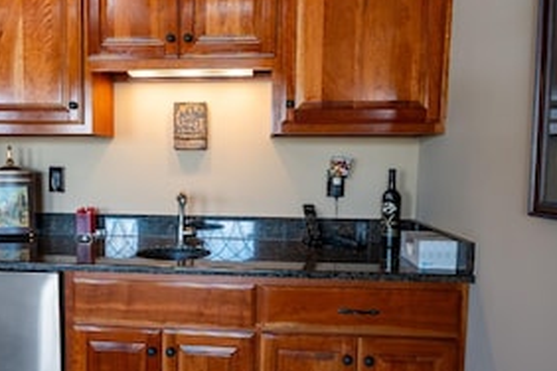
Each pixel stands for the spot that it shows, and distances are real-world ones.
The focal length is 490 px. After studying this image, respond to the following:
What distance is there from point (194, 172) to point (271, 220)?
1.51 feet

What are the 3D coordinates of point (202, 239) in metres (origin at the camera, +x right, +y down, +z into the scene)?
(-0.40, 0.28, 2.46)

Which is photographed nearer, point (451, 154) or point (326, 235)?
point (451, 154)

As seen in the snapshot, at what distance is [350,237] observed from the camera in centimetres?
246

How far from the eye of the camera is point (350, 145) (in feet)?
8.17

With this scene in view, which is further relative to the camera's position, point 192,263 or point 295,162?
point 295,162

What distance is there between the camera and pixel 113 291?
1.82m

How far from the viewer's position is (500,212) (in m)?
1.69

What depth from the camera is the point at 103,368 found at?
1819 millimetres

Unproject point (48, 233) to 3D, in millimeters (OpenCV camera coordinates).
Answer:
(-1221, 258, 2441)

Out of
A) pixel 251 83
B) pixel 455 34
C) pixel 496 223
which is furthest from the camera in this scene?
pixel 251 83

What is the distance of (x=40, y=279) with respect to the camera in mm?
1784

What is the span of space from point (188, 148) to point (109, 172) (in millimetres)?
443

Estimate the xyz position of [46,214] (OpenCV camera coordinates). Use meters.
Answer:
(-1.24, 0.16, 2.46)

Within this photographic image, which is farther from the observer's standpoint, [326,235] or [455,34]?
[326,235]

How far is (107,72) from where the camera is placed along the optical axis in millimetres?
2146

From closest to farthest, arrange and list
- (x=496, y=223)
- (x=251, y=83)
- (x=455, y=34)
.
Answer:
1. (x=496, y=223)
2. (x=455, y=34)
3. (x=251, y=83)

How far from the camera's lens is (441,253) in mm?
1910

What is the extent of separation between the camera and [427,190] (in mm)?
2383

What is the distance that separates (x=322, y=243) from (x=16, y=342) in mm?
1425

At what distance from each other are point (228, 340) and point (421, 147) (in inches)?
52.2

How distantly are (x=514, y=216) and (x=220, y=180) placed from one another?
135 centimetres

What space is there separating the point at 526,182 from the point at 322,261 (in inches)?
31.3
